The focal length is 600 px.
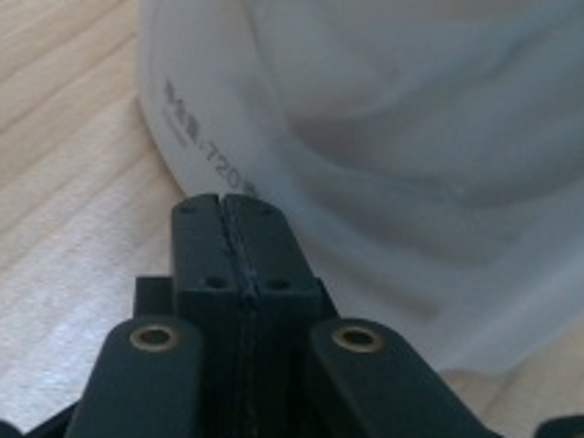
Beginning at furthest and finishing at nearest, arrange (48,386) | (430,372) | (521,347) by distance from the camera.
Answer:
1. (521,347)
2. (48,386)
3. (430,372)

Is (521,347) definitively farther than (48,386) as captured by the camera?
Yes

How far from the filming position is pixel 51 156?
124mm

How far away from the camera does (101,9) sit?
0.149 meters

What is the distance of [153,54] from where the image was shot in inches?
4.37

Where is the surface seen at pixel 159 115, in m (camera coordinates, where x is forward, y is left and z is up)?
(0.124, 0.028, 0.022)

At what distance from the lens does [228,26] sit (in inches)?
3.79

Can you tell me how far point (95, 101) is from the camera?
0.134 m

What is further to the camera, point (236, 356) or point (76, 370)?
point (76, 370)

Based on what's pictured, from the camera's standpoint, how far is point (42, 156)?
123 millimetres

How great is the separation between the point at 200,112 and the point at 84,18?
62 mm

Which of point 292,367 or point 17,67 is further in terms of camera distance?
point 17,67

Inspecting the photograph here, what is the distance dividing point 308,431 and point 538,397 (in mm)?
64

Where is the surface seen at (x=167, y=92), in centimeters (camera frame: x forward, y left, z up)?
(11.2, 2.3, 2.4)

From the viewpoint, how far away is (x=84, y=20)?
0.478ft

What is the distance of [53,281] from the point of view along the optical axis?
0.361ft

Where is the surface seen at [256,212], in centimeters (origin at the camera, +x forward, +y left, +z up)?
(10.3, 0.6, 0.1)

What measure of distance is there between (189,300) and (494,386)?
0.066m

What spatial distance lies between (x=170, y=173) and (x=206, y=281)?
52 millimetres

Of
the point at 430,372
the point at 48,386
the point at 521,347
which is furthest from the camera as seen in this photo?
the point at 521,347

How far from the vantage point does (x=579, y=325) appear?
13.8cm

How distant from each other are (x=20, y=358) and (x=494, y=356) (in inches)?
3.35
